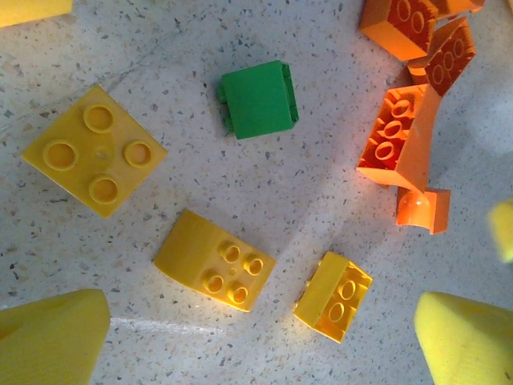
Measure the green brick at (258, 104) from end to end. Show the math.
Actual size ≈ 3.0 cm
Opposite edges: (250, 67), (264, 133)
Apparent size = √((264 - 250)² + (133 - 67)²) = 67 px
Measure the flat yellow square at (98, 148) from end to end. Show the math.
Actual size ≈ 3.0 cm
Opposite edges: (62, 187), (130, 116)
Apparent size = √((130 - 62)² + (187 - 116)²) = 98 px
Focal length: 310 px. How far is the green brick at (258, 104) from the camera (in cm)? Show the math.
Depth = focal length · actual size / apparent size = 310 · 3.0 / 67 = 13.9 cm
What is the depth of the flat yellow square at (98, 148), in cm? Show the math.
Depth = focal length · actual size / apparent size = 310 · 3.0 / 98 = 9.5 cm
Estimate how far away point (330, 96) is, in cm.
19.8
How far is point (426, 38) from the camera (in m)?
0.207
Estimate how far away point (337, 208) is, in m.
0.215
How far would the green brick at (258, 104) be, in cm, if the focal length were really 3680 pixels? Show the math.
Depth = focal length · actual size / apparent size = 3680 · 3.0 / 67 = 164.8 cm
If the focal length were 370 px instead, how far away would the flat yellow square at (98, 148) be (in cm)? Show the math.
Depth = focal length · actual size / apparent size = 370 · 3.0 / 98 = 11.3 cm
